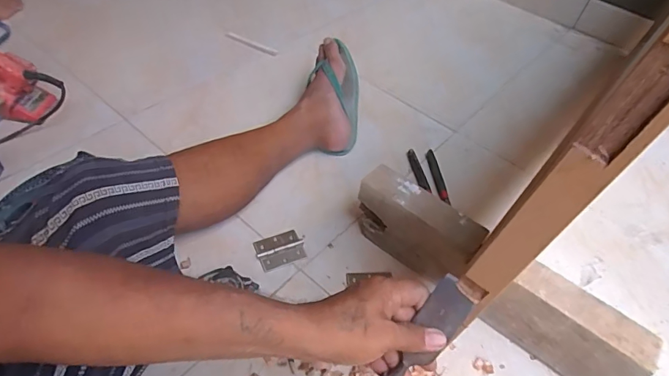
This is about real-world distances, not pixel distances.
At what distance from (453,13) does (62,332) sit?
4.173 ft

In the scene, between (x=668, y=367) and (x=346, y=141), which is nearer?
(x=668, y=367)

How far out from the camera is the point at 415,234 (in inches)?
27.21

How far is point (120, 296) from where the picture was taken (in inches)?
13.75

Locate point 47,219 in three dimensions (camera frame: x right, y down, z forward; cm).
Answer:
(-34.1, 3.7, 50.7)

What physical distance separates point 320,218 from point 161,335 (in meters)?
0.438

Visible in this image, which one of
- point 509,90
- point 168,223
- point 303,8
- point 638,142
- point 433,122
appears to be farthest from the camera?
point 303,8

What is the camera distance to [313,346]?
1.258 ft

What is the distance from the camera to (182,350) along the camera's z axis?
375 millimetres

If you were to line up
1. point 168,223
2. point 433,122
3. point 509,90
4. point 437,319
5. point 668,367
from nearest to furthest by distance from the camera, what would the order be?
point 437,319, point 168,223, point 668,367, point 433,122, point 509,90

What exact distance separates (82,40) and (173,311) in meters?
1.058

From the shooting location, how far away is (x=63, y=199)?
522 millimetres

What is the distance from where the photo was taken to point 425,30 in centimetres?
122.1

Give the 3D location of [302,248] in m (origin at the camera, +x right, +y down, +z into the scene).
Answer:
(-0.054, 0.101, 0.731)

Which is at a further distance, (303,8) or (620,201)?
(303,8)

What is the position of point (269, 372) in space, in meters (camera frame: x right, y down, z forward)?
(-0.089, 0.249, 0.600)

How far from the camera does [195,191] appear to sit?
0.654 metres

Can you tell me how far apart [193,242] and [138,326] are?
37.2 cm

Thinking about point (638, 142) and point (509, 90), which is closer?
point (638, 142)

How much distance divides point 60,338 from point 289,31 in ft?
3.498

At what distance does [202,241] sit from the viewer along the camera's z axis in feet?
2.356

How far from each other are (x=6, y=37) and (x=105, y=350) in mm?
1089

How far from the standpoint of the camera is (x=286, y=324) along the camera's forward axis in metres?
0.380
